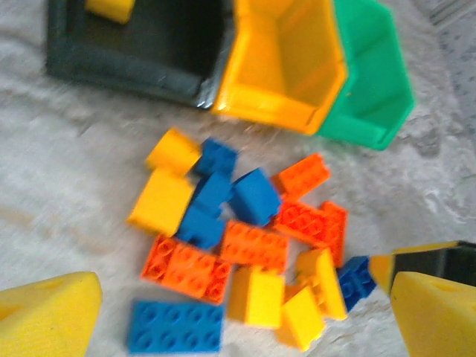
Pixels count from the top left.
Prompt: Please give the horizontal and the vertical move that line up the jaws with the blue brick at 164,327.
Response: 5.3 cm left; 10.0 cm down

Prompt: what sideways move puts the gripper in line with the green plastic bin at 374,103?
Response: 16.8 cm right

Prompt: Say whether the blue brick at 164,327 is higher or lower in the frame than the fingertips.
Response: Lower

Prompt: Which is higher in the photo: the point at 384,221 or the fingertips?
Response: The point at 384,221

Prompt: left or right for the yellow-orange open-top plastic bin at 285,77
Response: Right

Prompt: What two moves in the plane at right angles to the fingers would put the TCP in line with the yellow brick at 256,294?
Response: 0.9 cm right; 10.3 cm down

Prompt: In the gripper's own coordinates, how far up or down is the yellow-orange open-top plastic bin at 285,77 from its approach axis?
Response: 3.1 cm up

